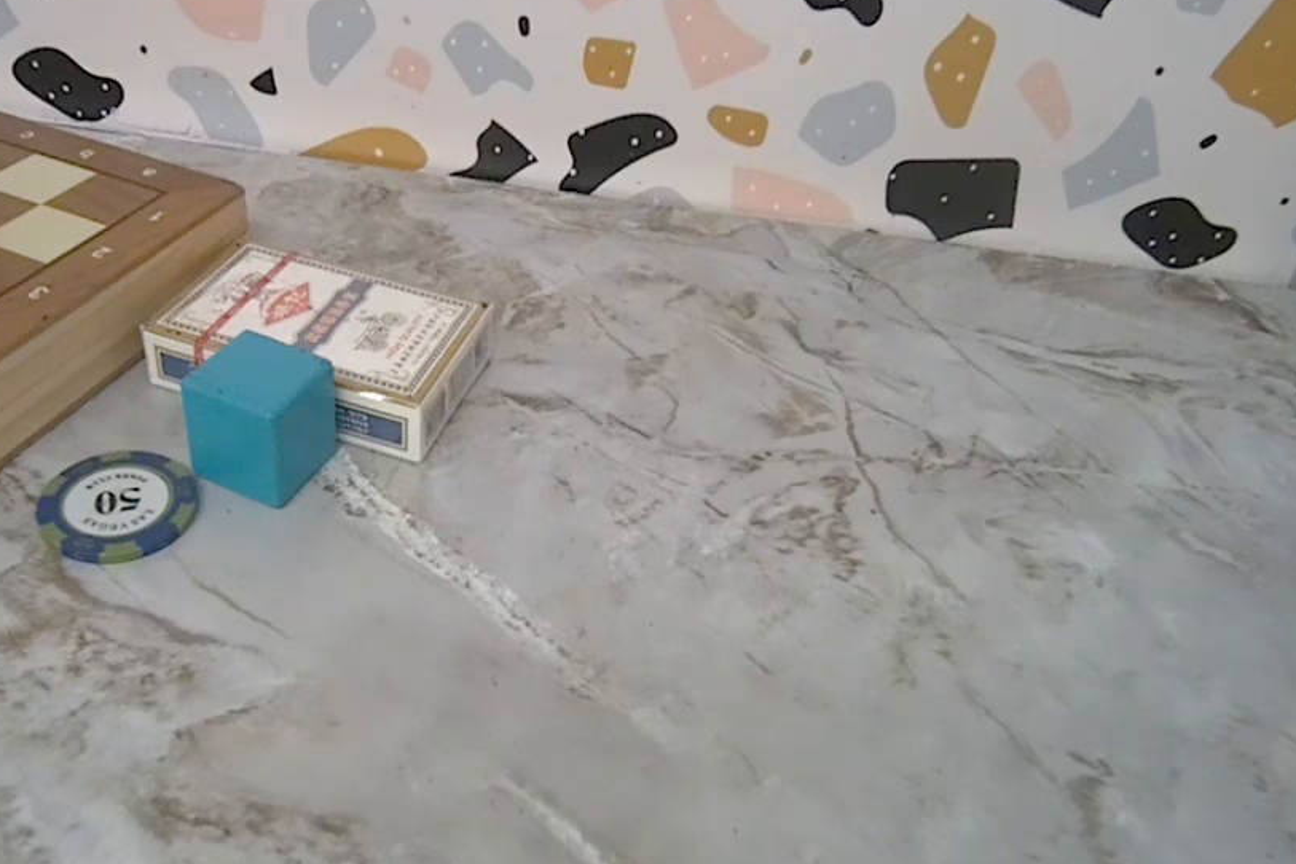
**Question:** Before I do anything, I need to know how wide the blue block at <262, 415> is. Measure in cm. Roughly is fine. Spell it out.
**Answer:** four centimetres

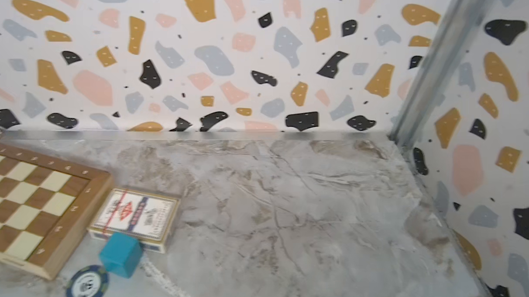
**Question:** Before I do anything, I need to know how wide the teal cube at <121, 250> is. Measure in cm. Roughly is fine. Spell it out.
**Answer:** four centimetres

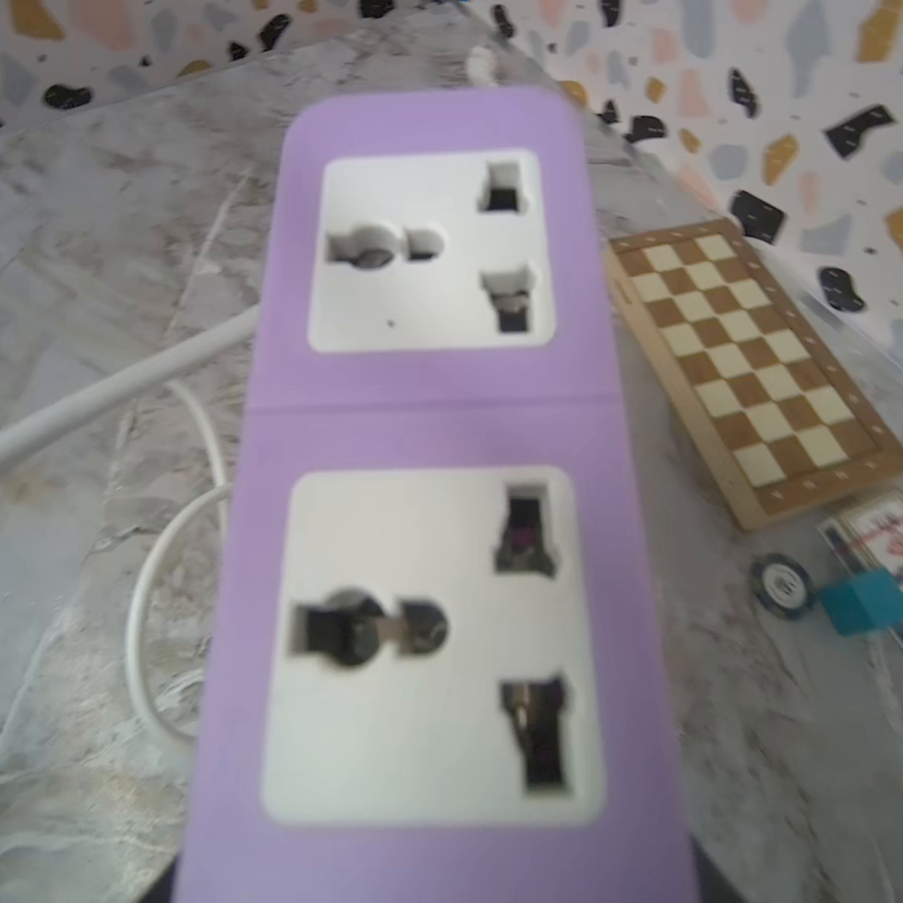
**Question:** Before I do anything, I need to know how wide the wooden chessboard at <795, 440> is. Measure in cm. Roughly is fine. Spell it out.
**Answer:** thirteen centimetres

